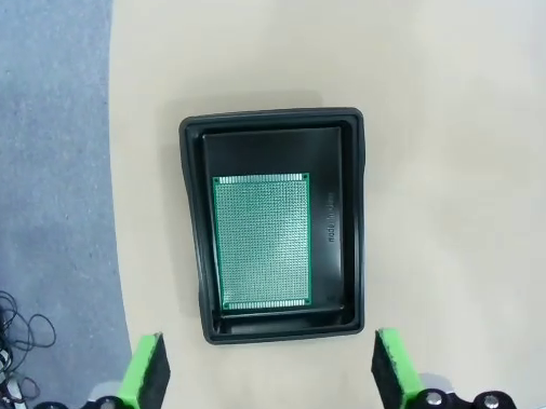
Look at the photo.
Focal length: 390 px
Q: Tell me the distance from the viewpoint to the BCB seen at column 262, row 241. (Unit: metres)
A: ~0.327 m
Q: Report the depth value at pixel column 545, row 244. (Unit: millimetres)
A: ~350 mm
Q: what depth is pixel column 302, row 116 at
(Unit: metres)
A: ~0.280 m
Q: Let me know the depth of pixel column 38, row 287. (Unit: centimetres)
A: ~122.3 cm
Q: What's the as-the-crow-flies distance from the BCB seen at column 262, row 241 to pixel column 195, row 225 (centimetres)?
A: ~6.3 cm
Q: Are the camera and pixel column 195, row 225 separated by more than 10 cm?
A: Yes
